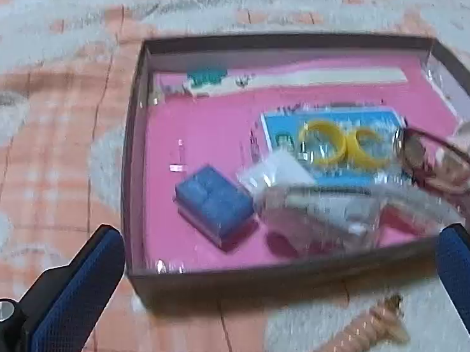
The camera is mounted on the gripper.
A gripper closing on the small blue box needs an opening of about 5 cm.
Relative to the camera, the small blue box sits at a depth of 22 cm.
